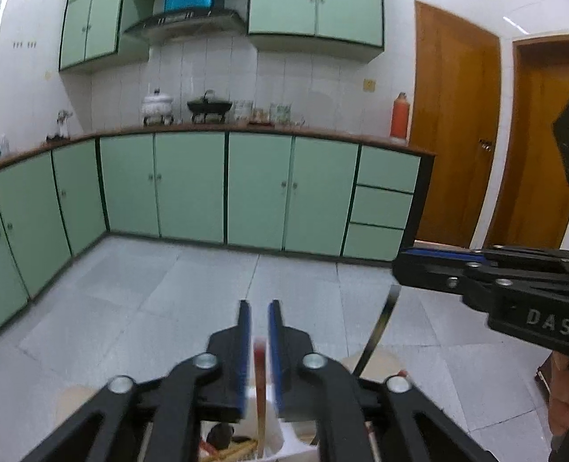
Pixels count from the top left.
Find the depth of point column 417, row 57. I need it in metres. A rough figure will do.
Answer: It's roughly 1.58 m from the lens.
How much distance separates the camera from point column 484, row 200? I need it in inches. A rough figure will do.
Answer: 78 in or so.
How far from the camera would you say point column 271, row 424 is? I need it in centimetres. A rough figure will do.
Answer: Maybe 21 cm.
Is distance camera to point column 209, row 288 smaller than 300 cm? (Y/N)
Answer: Y
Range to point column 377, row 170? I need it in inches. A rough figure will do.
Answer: The depth is 57 in.
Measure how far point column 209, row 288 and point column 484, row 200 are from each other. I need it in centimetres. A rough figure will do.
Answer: Around 238 cm, point to point.
